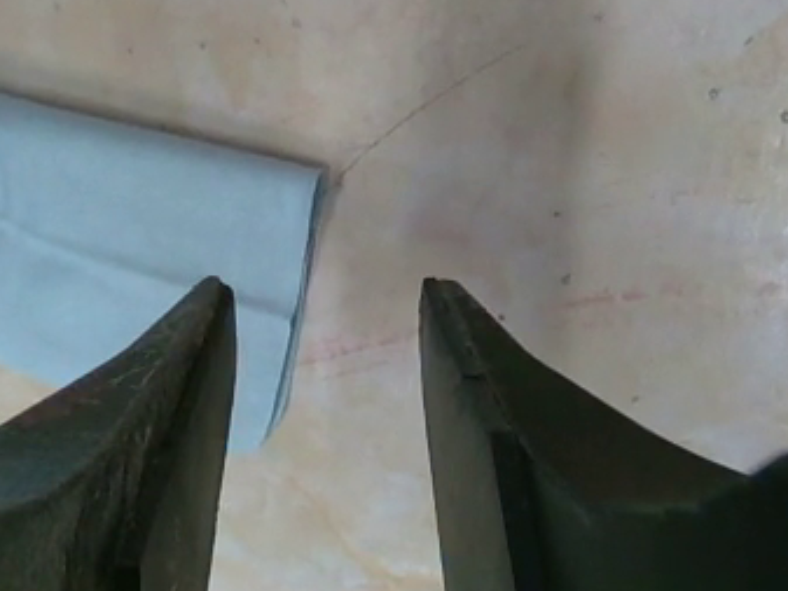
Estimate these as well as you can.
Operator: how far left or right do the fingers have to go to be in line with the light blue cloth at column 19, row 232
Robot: 7.0 centimetres left
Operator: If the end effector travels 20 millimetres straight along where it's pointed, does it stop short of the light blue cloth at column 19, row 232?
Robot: yes
